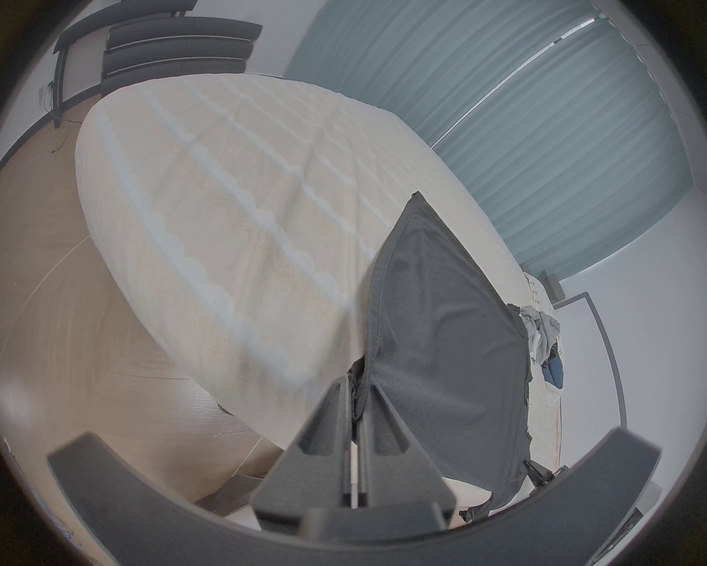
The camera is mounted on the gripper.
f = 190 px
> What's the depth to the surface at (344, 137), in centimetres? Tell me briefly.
Roughly 31.8 cm.
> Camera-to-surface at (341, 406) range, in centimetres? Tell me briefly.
Approximately 6.5 cm.
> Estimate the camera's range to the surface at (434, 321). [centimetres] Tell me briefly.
Roughly 22.8 cm from the viewpoint.
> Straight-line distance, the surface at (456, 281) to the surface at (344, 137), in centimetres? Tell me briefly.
Close to 34.4 cm.
